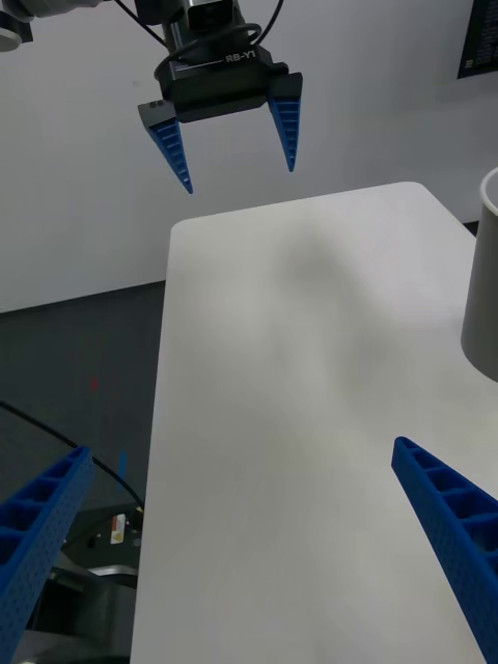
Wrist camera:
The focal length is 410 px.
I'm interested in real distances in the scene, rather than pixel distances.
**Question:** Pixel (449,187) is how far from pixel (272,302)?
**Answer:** 6 ft

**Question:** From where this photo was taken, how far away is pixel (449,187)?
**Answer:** 6 ft

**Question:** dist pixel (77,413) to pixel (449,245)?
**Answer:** 5 ft

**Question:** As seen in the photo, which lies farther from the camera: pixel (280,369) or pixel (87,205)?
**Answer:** pixel (87,205)

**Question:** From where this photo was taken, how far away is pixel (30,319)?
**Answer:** 7 ft

